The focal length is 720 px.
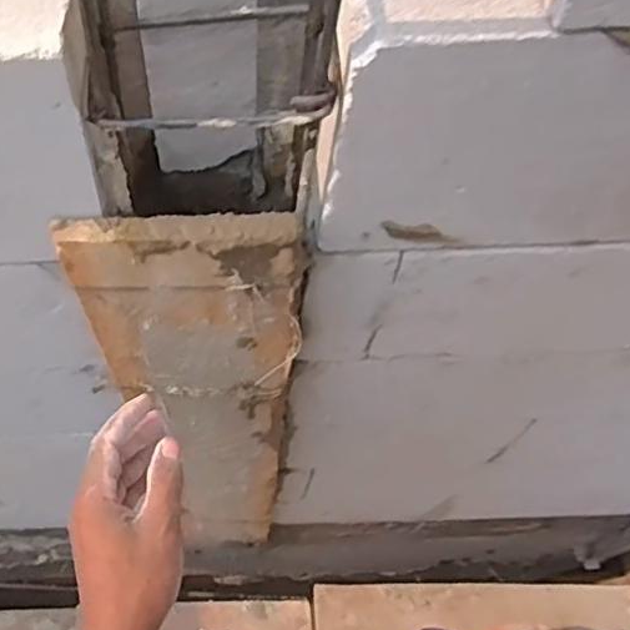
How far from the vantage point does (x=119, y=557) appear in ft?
1.409

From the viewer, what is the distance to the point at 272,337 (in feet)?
2.045

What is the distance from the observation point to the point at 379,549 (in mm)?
1868

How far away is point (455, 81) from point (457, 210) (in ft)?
0.419

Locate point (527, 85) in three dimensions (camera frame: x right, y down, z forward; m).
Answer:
(0.113, -0.125, 0.432)

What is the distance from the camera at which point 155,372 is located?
2.184 ft

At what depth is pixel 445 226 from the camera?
0.544m

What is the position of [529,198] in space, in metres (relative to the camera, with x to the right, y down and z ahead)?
(0.145, -0.079, 0.541)

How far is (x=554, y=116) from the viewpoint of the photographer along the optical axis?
18.33 inches

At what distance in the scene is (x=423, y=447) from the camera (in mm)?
1029

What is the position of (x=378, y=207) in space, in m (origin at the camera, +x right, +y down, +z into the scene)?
(0.040, -0.072, 0.516)

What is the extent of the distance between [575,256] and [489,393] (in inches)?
11.56

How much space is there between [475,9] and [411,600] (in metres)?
1.230

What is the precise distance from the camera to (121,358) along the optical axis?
25.41 inches

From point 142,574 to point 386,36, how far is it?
33.5 cm

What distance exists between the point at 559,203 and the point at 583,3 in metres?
0.188

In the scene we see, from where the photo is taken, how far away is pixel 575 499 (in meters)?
1.417

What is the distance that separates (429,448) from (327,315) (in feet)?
1.511
